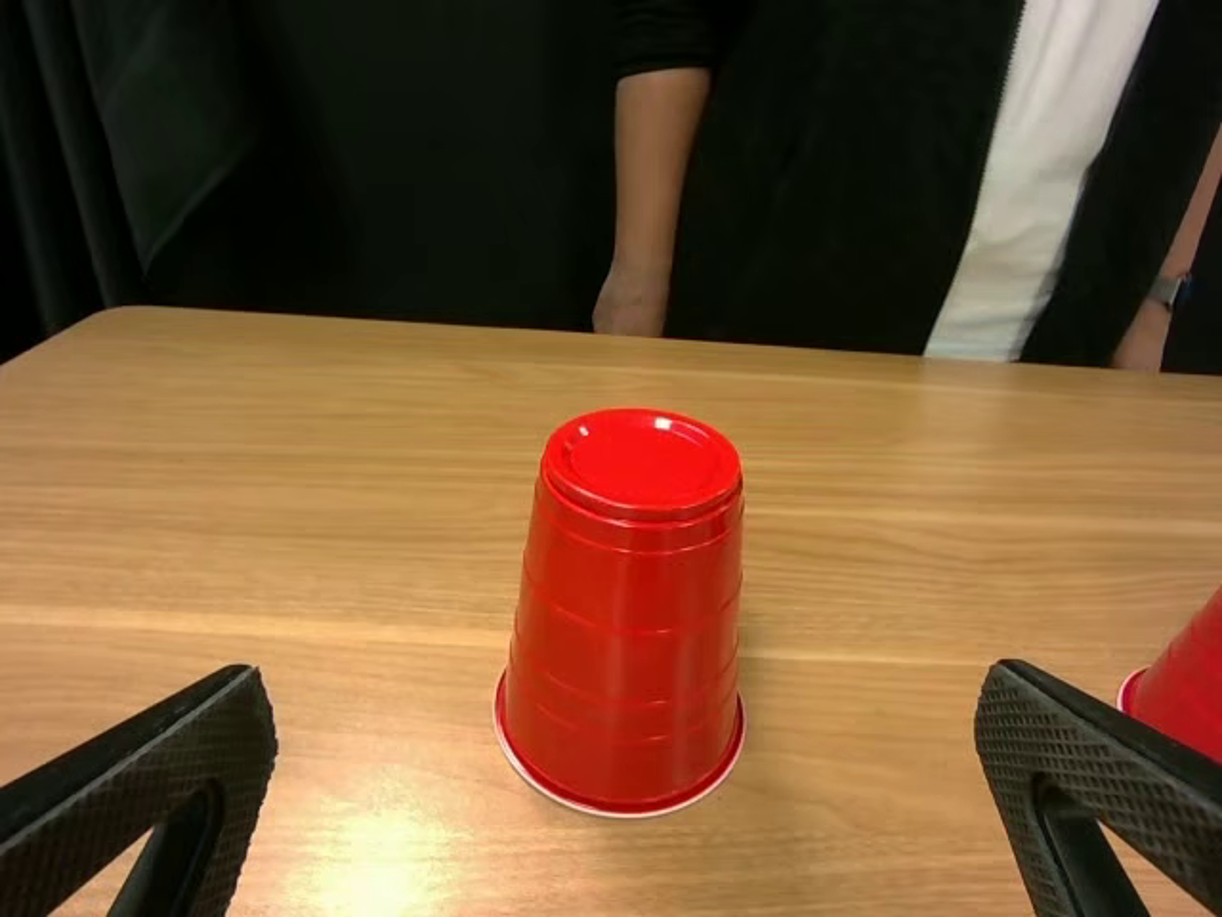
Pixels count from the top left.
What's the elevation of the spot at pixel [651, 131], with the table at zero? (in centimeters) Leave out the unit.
15.3
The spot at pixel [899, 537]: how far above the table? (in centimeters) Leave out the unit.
0.0
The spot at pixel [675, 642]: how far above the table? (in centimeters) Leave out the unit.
6.7
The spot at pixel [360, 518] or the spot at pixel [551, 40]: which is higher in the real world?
spot at pixel [551, 40]
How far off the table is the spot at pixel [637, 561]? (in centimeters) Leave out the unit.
9.5
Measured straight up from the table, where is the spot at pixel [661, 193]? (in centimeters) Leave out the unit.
10.7
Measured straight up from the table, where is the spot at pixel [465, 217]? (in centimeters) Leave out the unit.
7.6
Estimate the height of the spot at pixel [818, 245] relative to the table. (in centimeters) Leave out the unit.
7.9
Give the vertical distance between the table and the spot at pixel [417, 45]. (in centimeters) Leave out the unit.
20.1
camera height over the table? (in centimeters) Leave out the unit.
22.9
